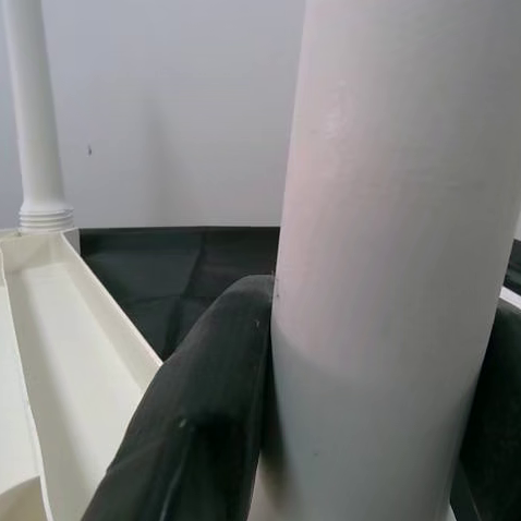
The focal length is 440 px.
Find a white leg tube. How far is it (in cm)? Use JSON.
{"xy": [421, 95], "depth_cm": 5.5}
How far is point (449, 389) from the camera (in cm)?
6.4
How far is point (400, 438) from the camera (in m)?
0.064
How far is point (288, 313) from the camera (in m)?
0.066
